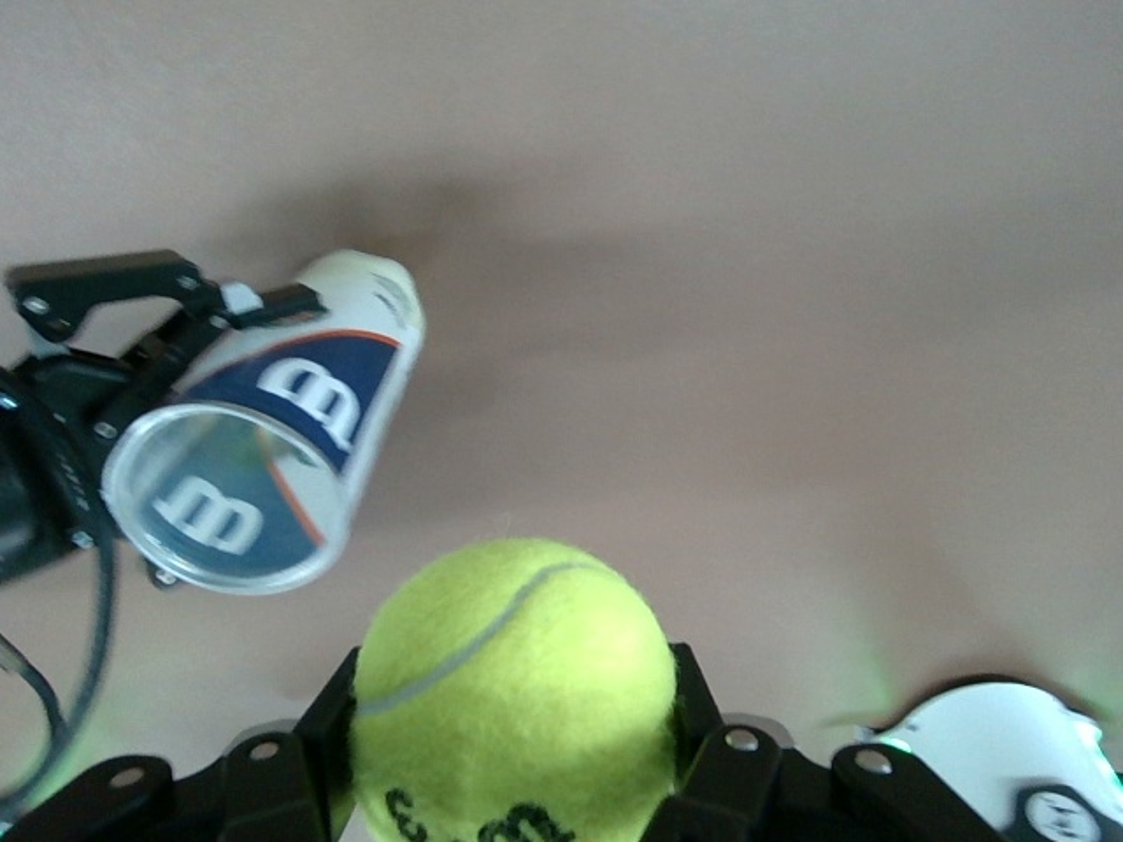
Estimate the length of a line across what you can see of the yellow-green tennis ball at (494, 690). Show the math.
Real size: about 5.8 cm
Opposite edges: (355, 690), (674, 690)
Size in the image = 674 - 355 = 319 px
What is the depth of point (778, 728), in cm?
61.5
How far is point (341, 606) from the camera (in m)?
0.550
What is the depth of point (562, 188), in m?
0.388
